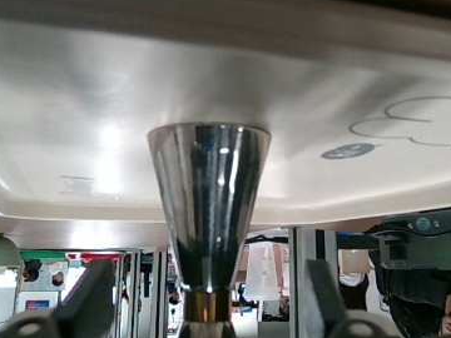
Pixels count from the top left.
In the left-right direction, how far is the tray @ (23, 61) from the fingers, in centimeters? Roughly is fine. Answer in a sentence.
With respect to the gripper tips, the lateral displacement of the tray @ (23, 61) is 3 centimetres left.

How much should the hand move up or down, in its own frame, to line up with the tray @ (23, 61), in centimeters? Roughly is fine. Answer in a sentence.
In the end effector frame, the vertical misalignment between the approach axis and the tray @ (23, 61) is 8 centimetres up.

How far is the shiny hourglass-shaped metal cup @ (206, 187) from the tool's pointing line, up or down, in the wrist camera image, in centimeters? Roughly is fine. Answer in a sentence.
In the tool frame, the up-or-down offset from the tool line to the shiny hourglass-shaped metal cup @ (206, 187) is 4 centimetres up.

